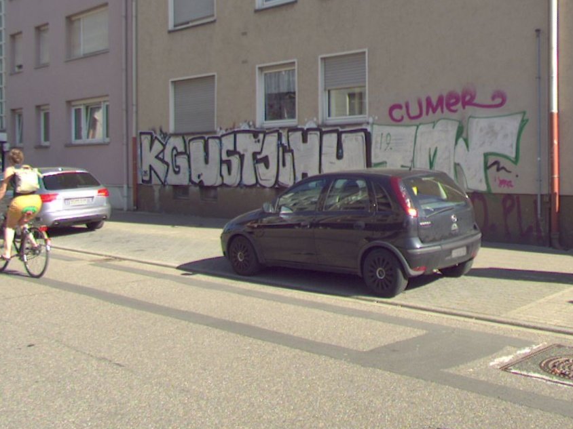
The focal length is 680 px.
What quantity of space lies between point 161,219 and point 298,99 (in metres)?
5.28

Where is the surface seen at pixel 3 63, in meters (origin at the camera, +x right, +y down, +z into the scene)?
(-10.88, -5.76, 27.26)

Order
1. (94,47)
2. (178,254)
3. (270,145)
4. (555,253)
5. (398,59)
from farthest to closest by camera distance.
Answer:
(94,47) → (270,145) → (398,59) → (178,254) → (555,253)

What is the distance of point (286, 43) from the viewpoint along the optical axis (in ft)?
49.3

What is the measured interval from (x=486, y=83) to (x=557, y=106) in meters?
1.43

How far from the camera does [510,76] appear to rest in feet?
35.9

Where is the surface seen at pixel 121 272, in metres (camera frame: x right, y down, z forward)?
(-2.37, 0.80, 10.34)

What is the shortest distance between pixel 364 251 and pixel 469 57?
5.37 metres

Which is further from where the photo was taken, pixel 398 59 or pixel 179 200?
pixel 179 200

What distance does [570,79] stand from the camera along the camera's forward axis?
1022 cm

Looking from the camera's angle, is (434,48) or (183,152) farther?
(183,152)

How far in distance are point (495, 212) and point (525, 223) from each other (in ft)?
1.85

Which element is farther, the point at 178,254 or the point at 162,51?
the point at 162,51

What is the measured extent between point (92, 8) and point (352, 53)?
11165 millimetres

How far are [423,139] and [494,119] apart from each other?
156cm

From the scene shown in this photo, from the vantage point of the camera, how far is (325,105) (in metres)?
14.4

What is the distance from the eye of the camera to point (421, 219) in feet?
24.2

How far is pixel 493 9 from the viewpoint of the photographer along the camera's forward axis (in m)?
11.1

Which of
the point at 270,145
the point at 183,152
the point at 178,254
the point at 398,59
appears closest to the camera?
the point at 178,254

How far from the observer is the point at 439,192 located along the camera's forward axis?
27.8 ft

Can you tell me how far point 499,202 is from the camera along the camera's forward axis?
448 inches

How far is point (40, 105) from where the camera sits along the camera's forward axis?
80.7ft

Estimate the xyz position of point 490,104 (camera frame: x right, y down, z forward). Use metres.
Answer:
(3.53, -1.84, 11.29)
